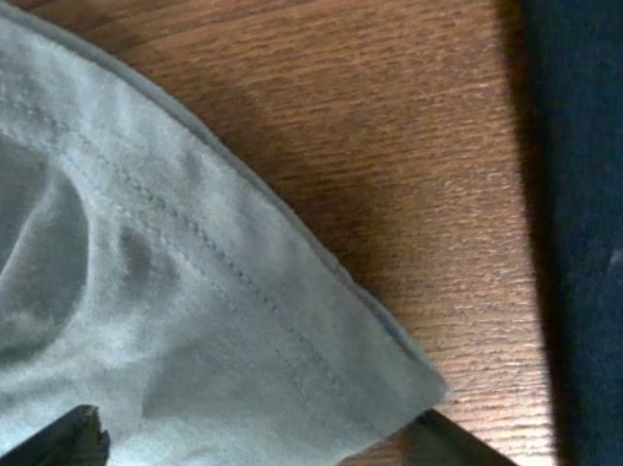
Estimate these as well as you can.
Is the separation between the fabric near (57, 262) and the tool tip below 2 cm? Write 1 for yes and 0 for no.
0

